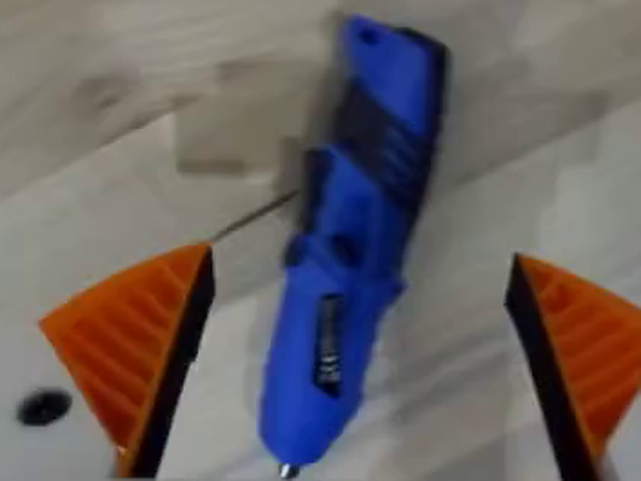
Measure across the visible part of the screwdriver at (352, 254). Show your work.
Actual size ≈ 4.9 cm
Edge pixels: (291, 239), (402, 267)
Size in the image = √((402 - 291)² + (267 - 239)²) = 114 px
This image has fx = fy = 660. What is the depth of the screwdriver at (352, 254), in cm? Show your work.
Depth = focal length × actual size / size in the image = 660 × 4.9 / 114 = 28.4 cm
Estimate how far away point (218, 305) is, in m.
0.317
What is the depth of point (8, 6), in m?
0.261
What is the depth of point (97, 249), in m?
0.302
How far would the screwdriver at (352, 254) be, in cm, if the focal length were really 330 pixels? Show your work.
Depth = focal length × actual size / size in the image = 330 × 4.9 / 114 = 14.2 cm
